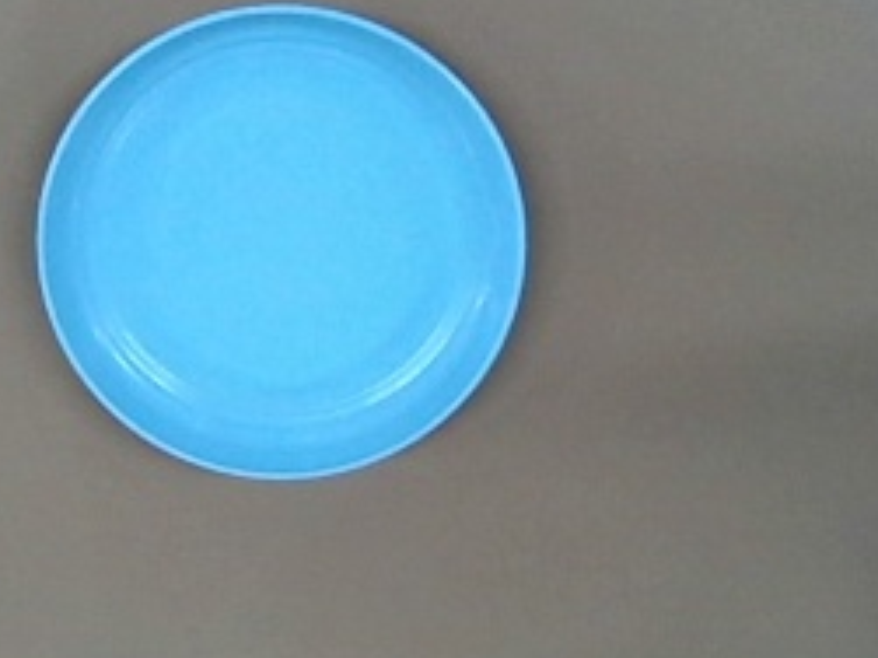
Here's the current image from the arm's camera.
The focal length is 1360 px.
[INFO] the blue plate at (285, 229) measured width: 19.9 centimetres
